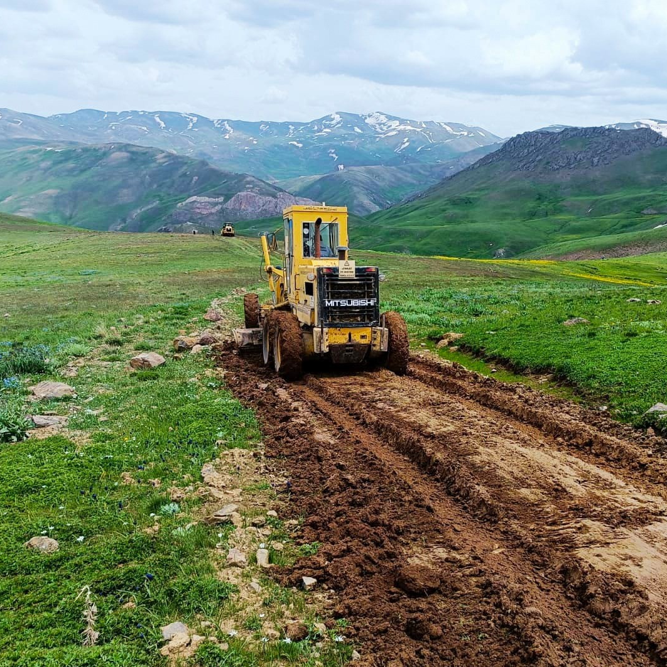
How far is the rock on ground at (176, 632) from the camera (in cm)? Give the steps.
Edge pixels: (161, 634), (187, 626)
Real size ≈ 27.1 cm
Size in pixels = √((187 − 161)² + (634 − 626)²) = 27 px
Focal length ≈ 600 px
Distance = focal length × real size ÷ size in pixels = 600 × 27.1 ÷ 27 = 602.2 cm
